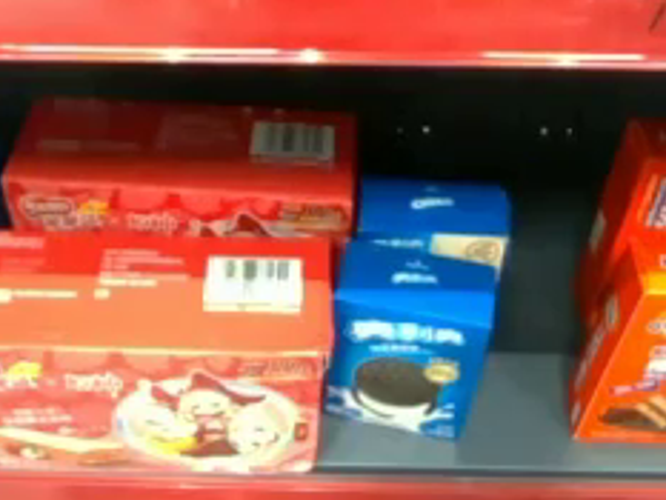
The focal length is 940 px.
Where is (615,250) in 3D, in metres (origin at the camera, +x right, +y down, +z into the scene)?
(0.185, -0.001, 0.629)

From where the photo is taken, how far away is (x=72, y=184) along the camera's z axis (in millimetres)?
574

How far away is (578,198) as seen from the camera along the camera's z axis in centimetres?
75.9

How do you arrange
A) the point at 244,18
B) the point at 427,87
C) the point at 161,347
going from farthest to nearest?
the point at 427,87 > the point at 161,347 > the point at 244,18

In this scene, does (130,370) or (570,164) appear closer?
(130,370)

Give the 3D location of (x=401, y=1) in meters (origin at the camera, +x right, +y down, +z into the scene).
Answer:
(0.023, -0.085, 0.315)

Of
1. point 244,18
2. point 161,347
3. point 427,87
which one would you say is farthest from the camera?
point 427,87

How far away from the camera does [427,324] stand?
1.821ft

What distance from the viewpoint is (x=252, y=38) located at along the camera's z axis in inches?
12.62

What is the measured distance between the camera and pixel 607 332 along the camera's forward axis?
582 mm

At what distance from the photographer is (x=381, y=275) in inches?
22.14

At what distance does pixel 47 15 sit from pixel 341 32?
0.103m

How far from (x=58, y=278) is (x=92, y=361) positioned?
5.2 centimetres

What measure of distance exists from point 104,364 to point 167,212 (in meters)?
0.117

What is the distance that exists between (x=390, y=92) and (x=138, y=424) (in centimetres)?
31.4

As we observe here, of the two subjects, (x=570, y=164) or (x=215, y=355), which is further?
(x=570, y=164)

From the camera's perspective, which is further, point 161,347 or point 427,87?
point 427,87

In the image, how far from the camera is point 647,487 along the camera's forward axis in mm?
633

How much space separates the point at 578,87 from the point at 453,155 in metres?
0.110

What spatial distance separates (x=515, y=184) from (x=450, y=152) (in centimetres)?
6.1

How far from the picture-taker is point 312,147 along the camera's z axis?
602 mm

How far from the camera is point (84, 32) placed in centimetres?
31.6

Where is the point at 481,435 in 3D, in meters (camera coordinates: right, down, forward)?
(0.098, 0.123, 0.641)
